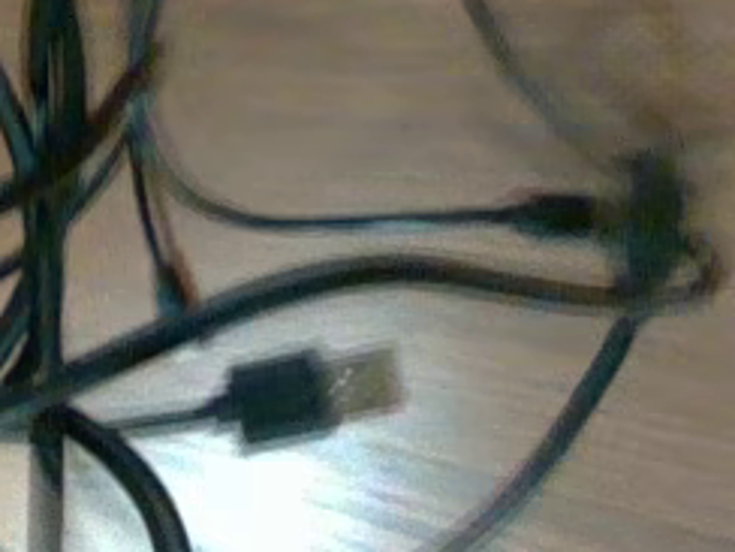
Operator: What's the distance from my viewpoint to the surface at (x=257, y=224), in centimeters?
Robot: 27 centimeters.
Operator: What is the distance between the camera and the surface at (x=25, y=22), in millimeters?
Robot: 299 millimeters.
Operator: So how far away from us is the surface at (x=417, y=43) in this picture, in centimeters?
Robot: 23 centimeters.
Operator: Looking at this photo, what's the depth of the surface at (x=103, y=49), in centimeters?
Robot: 28 centimeters.
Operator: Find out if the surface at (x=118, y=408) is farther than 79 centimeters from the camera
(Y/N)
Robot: N.
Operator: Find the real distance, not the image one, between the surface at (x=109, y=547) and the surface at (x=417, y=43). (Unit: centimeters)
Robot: 22 centimeters.
